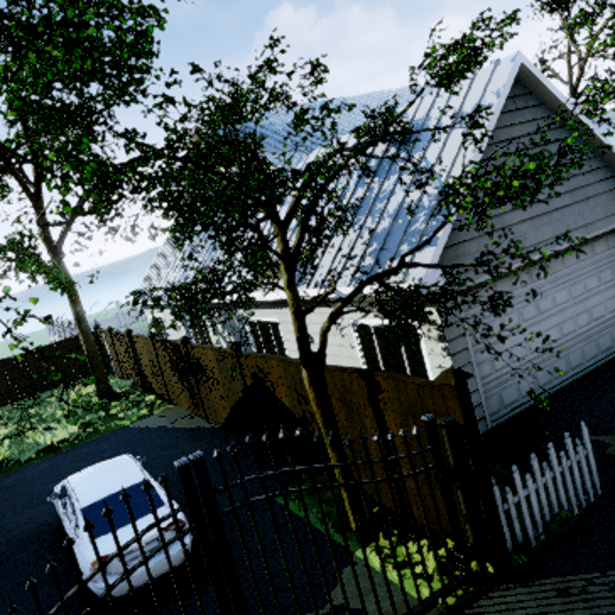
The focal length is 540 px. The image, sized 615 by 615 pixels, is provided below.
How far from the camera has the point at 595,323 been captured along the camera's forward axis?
11.8m

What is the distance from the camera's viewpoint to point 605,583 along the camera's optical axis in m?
6.79

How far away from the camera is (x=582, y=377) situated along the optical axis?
11089 millimetres

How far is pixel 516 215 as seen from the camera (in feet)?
34.2

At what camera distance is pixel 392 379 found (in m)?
7.85

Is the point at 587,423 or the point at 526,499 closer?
the point at 526,499

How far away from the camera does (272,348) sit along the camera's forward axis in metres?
14.9

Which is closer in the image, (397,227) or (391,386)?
(391,386)

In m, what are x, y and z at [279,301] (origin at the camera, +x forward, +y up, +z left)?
(13.67, 0.17, 0.77)

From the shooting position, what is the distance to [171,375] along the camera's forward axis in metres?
17.2

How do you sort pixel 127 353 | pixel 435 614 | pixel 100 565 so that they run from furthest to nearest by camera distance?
pixel 127 353, pixel 435 614, pixel 100 565

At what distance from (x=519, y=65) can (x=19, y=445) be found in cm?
1732

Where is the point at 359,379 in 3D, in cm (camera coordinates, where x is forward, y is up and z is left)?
(853, -109, -74)

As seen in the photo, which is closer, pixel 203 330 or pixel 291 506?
pixel 291 506

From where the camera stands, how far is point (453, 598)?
23.0ft

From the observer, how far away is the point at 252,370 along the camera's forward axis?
1174cm

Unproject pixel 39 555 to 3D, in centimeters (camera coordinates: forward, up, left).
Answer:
(988, -470, 511)

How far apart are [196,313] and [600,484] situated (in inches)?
259

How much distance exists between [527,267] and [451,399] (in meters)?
4.90

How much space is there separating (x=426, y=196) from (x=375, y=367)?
3.57m

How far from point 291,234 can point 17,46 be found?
7939 millimetres

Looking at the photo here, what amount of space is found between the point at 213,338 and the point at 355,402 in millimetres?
10207

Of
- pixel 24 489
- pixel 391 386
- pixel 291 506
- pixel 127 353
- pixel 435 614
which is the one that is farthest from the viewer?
pixel 127 353
